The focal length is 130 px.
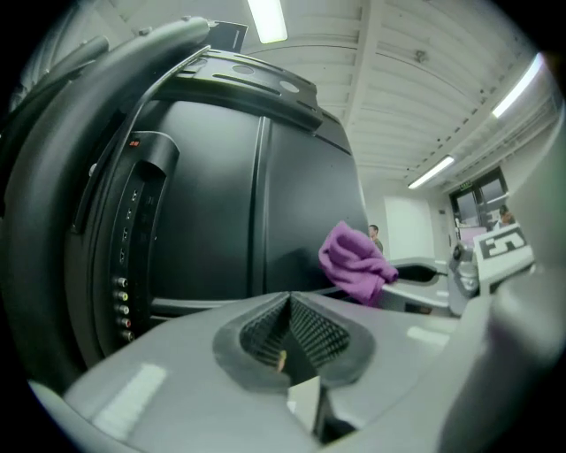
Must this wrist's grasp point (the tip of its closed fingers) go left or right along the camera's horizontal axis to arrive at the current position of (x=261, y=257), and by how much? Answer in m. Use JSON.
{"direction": "left", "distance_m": 0.036}

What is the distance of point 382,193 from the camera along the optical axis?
2792mm

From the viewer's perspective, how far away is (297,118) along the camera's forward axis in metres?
0.141

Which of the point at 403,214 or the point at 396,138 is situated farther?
the point at 403,214

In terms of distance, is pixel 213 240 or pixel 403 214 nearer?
pixel 213 240

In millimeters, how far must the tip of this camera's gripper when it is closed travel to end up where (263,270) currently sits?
58

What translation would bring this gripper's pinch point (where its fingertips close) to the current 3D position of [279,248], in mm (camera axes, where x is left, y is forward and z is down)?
(14, 63, -24)

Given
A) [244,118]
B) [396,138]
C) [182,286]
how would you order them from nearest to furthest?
[182,286] → [244,118] → [396,138]

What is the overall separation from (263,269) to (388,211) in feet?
11.732

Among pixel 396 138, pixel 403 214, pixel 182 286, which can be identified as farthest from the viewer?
pixel 403 214

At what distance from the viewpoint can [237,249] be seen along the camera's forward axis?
0.492ft

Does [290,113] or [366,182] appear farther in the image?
[366,182]

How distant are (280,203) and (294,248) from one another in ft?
0.215

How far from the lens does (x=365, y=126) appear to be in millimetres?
1514

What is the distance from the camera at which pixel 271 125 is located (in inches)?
8.61

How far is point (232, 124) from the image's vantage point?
185mm

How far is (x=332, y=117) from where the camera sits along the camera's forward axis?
1.146 ft

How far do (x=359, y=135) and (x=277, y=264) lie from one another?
241.9 cm

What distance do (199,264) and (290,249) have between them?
0.113 metres

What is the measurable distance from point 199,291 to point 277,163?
207 mm

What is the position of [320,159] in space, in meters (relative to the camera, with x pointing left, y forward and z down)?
(-0.075, 0.253, -0.136)

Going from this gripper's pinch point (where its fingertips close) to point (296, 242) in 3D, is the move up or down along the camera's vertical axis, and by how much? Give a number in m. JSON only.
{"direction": "up", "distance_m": 0.029}

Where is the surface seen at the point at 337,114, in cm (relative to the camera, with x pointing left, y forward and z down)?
(-70.7, 140.5, -148.0)

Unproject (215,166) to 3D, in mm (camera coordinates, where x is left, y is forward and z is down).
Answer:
(92, 159, -79)

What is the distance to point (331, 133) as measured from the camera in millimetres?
306

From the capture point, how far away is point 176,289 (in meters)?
0.111
